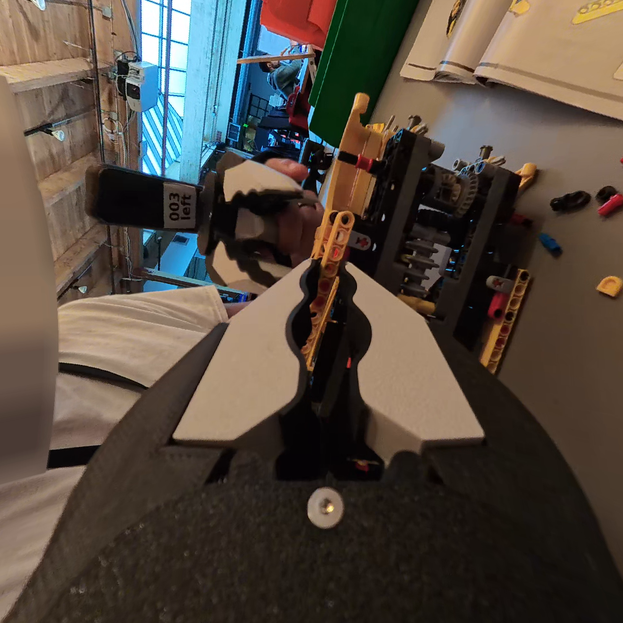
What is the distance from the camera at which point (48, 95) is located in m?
3.621

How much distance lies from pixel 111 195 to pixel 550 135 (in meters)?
0.303

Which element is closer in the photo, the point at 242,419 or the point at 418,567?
the point at 418,567

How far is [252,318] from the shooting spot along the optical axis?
9.9 cm

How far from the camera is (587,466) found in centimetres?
12.7

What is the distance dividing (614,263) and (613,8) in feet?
0.421

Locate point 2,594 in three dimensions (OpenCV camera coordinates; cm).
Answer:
(-21.5, 19.6, 24.2)

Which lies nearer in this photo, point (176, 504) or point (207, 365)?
point (176, 504)

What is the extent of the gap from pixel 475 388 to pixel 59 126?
213.28 inches

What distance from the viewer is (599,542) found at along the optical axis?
4.8 cm

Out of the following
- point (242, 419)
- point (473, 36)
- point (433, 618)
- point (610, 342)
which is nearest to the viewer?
point (433, 618)

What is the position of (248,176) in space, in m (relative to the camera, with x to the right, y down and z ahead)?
(-0.040, -0.087, 0.196)

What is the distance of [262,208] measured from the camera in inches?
9.27

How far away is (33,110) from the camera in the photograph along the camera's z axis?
138.05 inches

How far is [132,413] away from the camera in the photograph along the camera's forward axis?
0.073 m

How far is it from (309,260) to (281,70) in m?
4.365

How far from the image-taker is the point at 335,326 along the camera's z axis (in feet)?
0.523

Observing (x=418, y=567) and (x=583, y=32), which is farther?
(x=583, y=32)

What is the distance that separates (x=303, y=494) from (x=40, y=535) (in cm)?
33.2

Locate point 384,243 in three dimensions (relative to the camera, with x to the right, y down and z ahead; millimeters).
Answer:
(37, -35, 152)

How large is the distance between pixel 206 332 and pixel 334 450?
0.312 meters

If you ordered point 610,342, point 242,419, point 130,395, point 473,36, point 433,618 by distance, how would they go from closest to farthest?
point 433,618, point 242,419, point 610,342, point 473,36, point 130,395

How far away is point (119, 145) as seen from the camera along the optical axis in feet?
15.168
